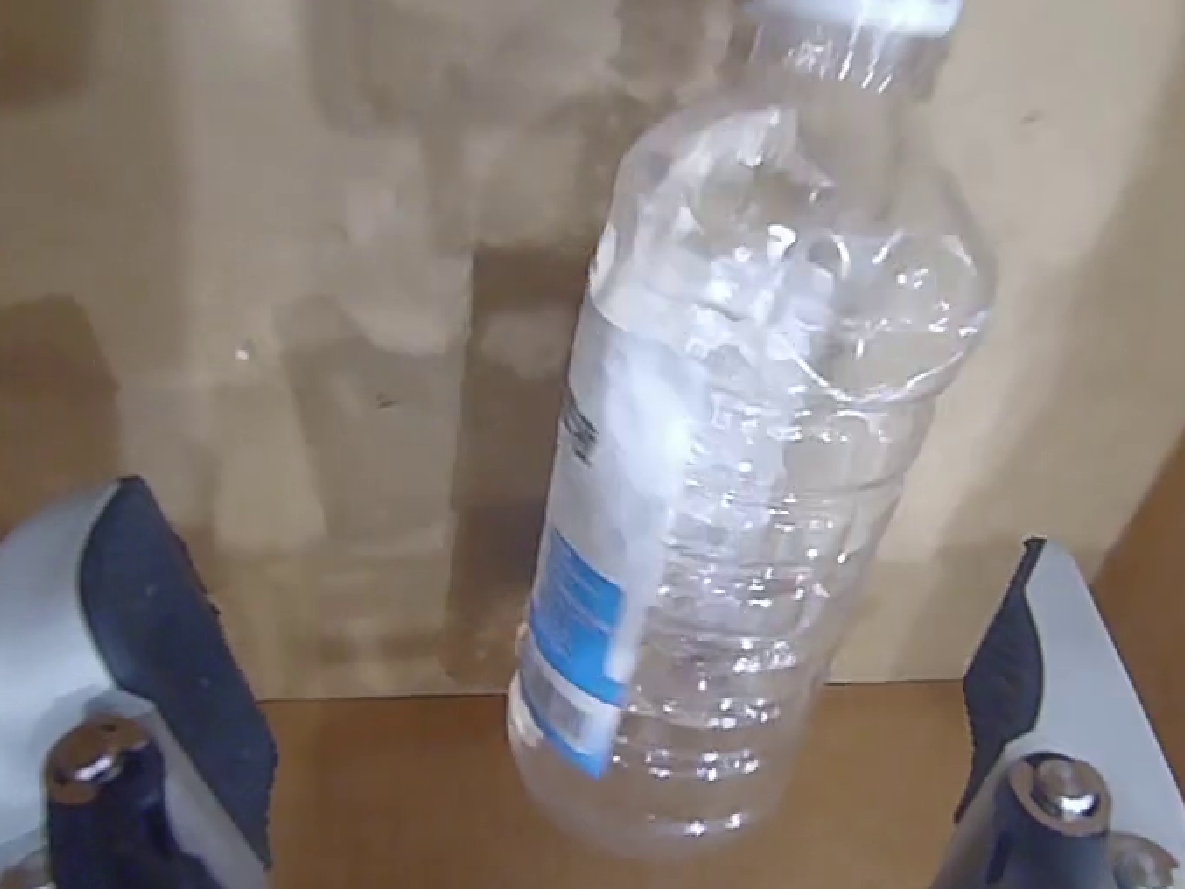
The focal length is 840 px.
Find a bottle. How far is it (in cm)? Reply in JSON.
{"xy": [786, 305], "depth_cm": 11.2}
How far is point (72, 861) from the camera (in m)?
0.073
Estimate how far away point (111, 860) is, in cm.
7.3
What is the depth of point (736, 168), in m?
0.111
